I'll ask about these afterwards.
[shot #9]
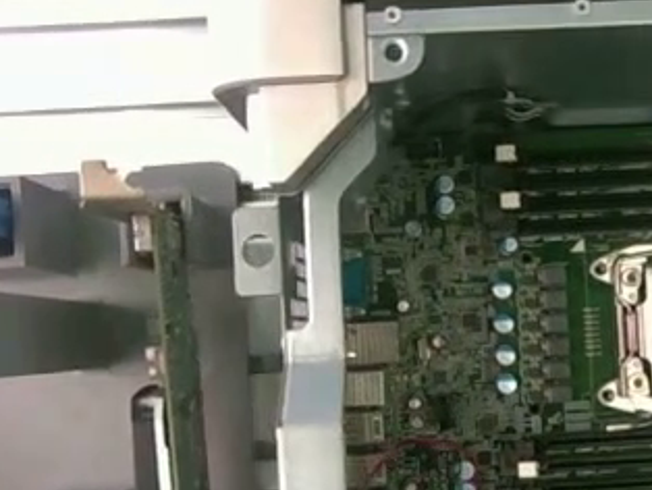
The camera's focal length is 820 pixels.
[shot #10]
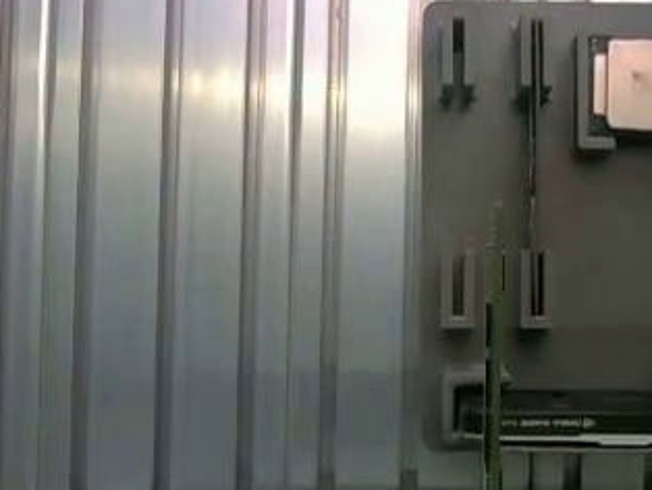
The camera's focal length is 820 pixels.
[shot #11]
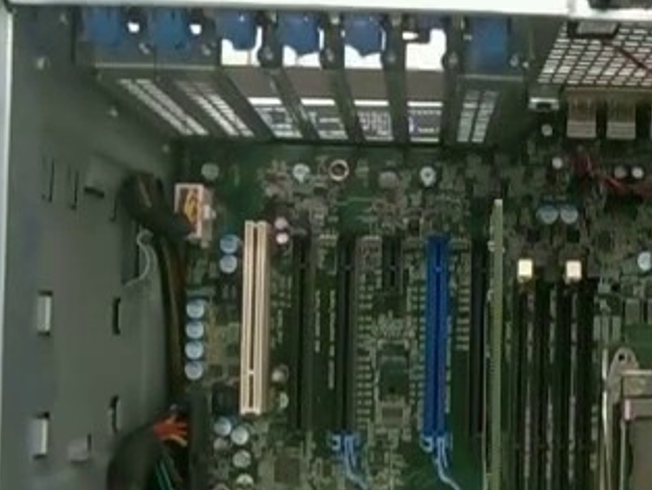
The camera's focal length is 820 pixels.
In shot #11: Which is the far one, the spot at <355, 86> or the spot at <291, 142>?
the spot at <291, 142>
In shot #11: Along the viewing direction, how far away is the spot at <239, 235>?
approximately 38.8 centimetres
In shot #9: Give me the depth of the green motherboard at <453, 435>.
approximately 35.0 centimetres
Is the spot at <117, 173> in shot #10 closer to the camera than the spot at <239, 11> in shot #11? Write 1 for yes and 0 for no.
0
